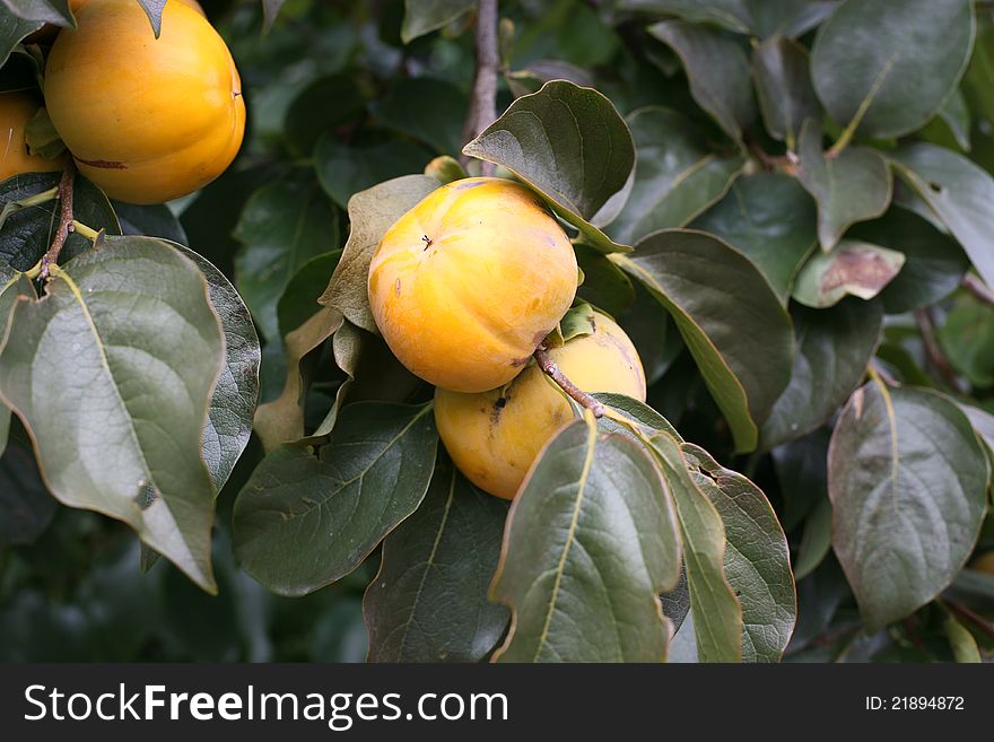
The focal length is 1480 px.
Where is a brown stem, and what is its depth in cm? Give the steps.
Position in the image: (62, 218)
Endpoints: (48, 277), (71, 158)
Apparent size = √((71 - 48)² + (277 - 158)²) = 121 px
Actual size ≈ 4.1 cm
Distance = focal length × actual size / apparent size = 1480 × 4.1 / 121 = 50.1 cm
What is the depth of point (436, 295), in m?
0.463
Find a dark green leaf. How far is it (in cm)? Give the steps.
Position in the image: (903, 497)
Endpoints: (896, 619), (907, 389)
Apparent size = √((907 - 896)² + (619 - 389)²) = 230 px
Actual size ≈ 10.1 cm
Distance = focal length × actual size / apparent size = 1480 × 10.1 / 230 = 65.0 cm
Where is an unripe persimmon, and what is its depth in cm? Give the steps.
Position in the image: (472, 284)
Endpoints: (411, 372), (531, 191)
Apparent size = √((531 - 411)² + (372 - 191)²) = 217 px
Actual size ≈ 6.9 cm
Distance = focal length × actual size / apparent size = 1480 × 6.9 / 217 = 47.1 cm
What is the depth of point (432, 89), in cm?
75.9
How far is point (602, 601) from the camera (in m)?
0.446
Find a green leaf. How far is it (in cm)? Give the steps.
Position in the image: (589, 555)
Endpoints: (577, 661), (591, 417)
Apparent size = √((591 - 577)² + (661 - 417)²) = 244 px
Actual size ≈ 7.4 cm
Distance = focal length × actual size / apparent size = 1480 × 7.4 / 244 = 44.9 cm
